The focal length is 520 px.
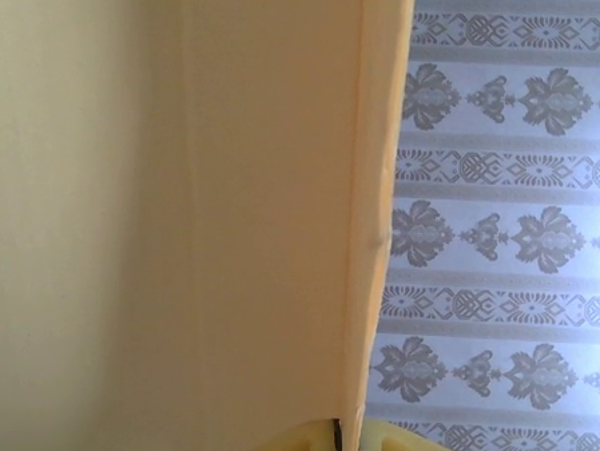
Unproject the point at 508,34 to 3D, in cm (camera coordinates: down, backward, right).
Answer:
(-19.7, -53.0, 21.5)

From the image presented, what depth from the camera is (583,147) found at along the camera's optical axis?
0.518m

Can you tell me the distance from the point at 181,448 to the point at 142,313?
34 millimetres

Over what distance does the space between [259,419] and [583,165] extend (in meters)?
0.513

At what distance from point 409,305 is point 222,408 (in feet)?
1.443

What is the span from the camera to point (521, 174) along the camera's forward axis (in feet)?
1.721

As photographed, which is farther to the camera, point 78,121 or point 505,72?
point 505,72

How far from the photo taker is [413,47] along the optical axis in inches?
21.28

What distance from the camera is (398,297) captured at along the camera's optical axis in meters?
0.535

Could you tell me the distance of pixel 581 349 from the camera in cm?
51.2

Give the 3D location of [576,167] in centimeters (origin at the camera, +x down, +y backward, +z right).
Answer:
(-5.9, -51.8, 28.4)

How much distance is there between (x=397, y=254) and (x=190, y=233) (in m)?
0.448

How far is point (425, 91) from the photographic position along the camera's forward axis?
1.765 ft

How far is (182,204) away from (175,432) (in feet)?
0.176

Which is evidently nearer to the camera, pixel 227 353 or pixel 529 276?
pixel 227 353

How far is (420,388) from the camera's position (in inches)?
20.86

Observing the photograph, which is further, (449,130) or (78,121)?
(449,130)

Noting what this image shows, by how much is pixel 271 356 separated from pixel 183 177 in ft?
0.136

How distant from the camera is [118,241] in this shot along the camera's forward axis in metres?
0.110

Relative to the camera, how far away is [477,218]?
0.528 meters

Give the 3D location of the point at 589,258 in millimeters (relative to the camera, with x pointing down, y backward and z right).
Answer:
(34, -514, 298)
